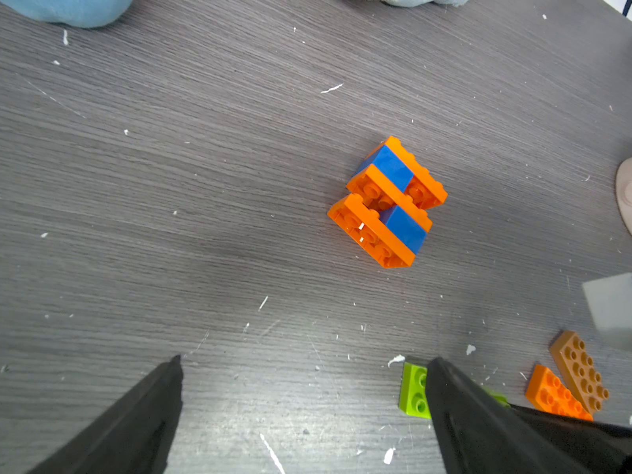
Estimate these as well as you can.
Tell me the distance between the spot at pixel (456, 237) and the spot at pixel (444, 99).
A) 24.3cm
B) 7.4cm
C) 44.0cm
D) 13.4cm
D

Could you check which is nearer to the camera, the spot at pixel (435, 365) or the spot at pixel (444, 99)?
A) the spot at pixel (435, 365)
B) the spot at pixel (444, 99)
A

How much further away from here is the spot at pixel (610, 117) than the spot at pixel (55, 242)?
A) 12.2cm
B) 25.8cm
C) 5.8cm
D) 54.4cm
B

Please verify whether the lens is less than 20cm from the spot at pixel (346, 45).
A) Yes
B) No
B

